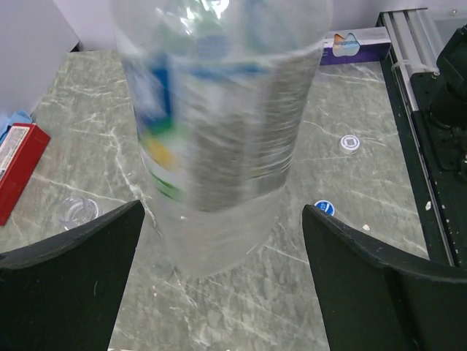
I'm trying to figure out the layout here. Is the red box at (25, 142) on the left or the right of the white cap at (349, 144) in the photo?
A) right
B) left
B
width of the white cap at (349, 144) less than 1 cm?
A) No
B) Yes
A
